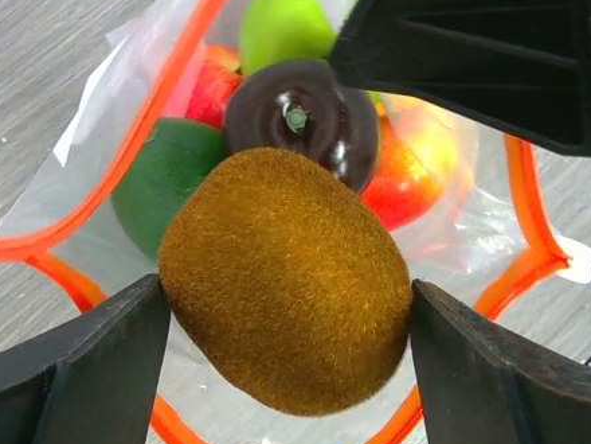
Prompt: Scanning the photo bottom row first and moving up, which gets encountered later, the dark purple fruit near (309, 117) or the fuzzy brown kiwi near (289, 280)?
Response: the dark purple fruit

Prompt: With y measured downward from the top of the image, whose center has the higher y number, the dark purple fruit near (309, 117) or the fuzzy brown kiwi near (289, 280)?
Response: the fuzzy brown kiwi

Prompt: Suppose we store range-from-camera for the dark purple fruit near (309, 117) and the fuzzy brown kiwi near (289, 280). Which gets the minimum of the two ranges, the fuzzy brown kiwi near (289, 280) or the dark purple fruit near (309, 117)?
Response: the fuzzy brown kiwi

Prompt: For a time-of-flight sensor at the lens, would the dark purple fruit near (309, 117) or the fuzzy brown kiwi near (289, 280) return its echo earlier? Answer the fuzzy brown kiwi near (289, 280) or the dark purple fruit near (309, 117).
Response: the fuzzy brown kiwi

